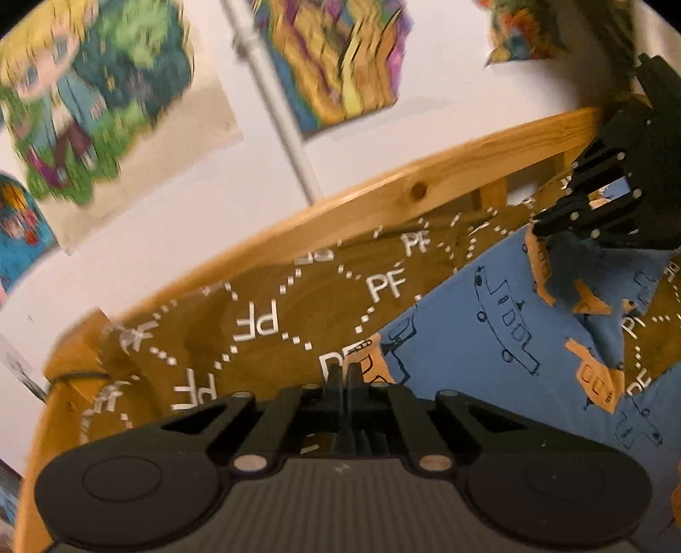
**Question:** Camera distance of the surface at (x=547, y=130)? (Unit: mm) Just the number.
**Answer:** 338

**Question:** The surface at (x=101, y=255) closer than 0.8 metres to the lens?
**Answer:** Yes

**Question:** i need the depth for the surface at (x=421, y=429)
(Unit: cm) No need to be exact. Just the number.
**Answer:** 7

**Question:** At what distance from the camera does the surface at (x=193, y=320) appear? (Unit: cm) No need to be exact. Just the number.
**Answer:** 22

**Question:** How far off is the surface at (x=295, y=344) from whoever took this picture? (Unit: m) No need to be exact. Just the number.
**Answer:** 0.23

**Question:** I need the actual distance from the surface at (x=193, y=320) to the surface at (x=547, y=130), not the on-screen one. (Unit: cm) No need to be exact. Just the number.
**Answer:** 49

